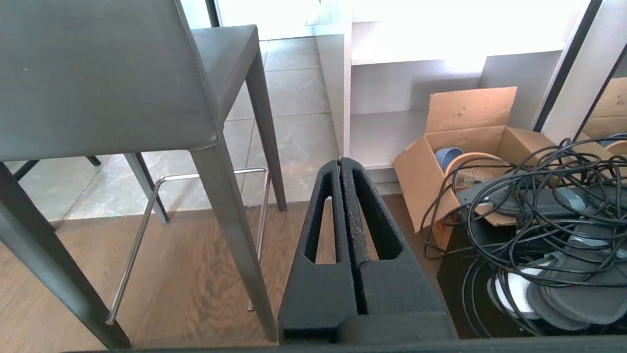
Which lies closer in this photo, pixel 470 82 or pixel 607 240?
pixel 607 240

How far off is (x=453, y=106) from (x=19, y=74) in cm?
89.9

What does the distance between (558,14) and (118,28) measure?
1.006 m

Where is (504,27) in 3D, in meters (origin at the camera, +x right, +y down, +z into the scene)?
(0.548, -0.440, 0.908)

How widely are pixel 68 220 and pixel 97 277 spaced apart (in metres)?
0.316

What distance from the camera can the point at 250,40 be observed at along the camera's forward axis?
0.618 meters

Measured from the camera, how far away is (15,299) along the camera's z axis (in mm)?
844

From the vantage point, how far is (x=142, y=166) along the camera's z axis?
893mm

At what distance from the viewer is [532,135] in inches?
35.86

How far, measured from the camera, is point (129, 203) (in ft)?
3.635

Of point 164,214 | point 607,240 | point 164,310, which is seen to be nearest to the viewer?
point 607,240

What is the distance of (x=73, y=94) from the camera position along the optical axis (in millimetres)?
342

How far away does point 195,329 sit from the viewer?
75.6 cm

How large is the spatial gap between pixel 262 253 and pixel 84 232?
0.613 m

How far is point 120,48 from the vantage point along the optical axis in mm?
315

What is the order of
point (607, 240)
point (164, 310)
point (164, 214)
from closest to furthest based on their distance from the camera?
point (607, 240)
point (164, 310)
point (164, 214)

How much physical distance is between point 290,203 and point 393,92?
582 mm

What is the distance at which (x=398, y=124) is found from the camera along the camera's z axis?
117.8 centimetres

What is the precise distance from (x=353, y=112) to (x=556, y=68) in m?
0.652

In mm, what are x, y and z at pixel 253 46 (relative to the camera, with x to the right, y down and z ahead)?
(-127, -267, 635)

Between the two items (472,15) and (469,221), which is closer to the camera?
(469,221)

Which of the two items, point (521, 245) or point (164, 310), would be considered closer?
point (521, 245)

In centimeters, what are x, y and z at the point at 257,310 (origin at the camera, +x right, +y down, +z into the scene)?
(-11.8, 26.7, 63.8)
